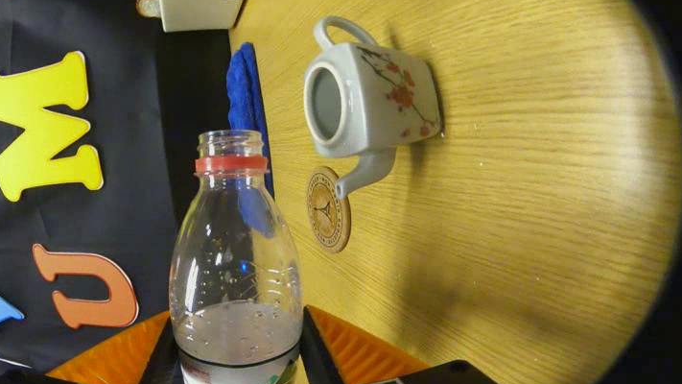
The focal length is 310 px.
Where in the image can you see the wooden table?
(521,124)

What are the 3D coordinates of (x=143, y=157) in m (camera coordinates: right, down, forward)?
(-0.390, -0.080, 0.517)

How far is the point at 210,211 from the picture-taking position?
98 mm

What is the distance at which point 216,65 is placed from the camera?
55.9 cm

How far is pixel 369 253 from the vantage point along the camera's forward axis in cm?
22.8

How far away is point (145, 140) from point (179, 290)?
0.55 meters

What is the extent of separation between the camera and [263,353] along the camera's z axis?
96 millimetres

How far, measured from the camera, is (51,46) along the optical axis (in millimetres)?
365

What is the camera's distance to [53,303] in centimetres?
48.7

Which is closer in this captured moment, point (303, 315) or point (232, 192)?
point (232, 192)

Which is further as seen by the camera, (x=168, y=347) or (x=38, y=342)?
(x=38, y=342)

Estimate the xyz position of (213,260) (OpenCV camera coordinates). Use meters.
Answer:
(-0.042, 0.027, 0.094)

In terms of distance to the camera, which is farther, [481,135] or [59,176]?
[59,176]

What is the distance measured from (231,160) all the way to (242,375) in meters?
0.09

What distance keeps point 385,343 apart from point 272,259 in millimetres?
59

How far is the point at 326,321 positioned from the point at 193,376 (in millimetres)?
62

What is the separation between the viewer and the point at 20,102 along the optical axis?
1.163 ft

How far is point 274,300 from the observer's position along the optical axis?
10.2 centimetres
